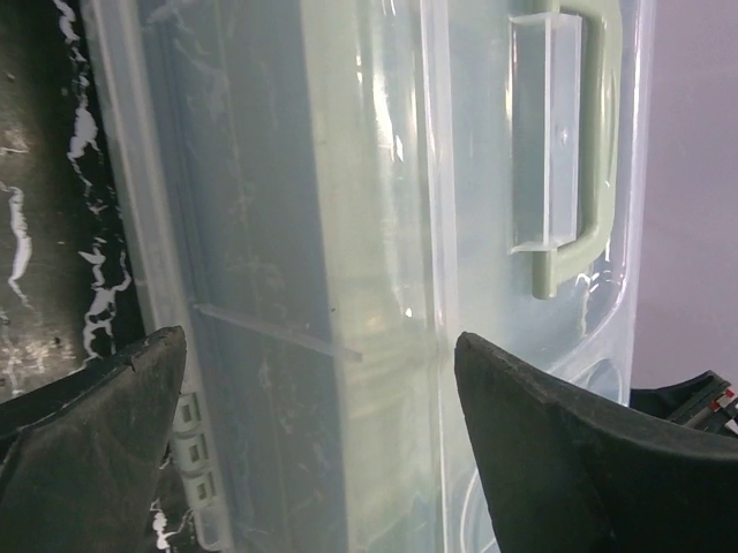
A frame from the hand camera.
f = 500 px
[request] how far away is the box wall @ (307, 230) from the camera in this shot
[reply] 14.0 cm.
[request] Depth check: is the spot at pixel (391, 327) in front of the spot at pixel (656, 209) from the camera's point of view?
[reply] Yes.
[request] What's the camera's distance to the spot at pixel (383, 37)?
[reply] 12.5 cm.
